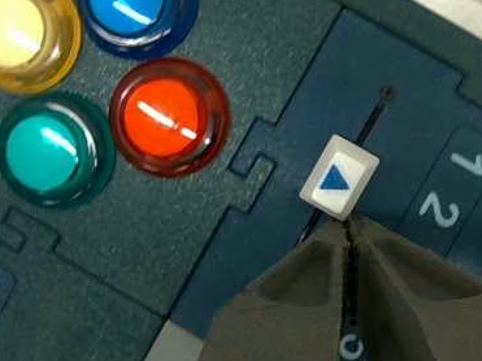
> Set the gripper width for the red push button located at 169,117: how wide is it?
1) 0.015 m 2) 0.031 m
2)
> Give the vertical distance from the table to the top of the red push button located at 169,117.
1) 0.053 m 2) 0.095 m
2)
